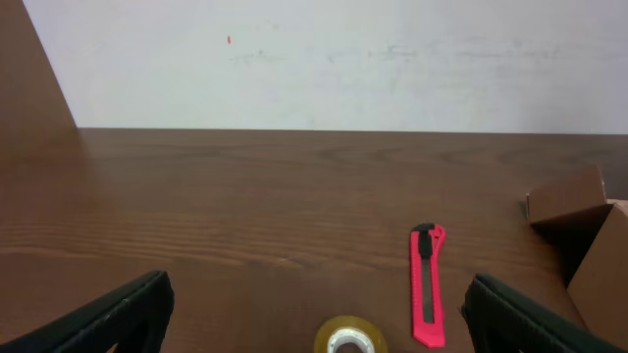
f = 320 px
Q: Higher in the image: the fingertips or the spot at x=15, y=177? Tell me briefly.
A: In the image, the spot at x=15, y=177 appears higher than the fingertips.
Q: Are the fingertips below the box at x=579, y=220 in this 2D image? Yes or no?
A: Yes.
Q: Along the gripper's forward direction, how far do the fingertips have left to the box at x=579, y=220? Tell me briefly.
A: 17.7 cm.
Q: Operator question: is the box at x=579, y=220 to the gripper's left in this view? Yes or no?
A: No.
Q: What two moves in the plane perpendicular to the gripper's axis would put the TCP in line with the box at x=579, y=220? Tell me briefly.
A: Go 24.7 cm to the right and 9.4 cm down.
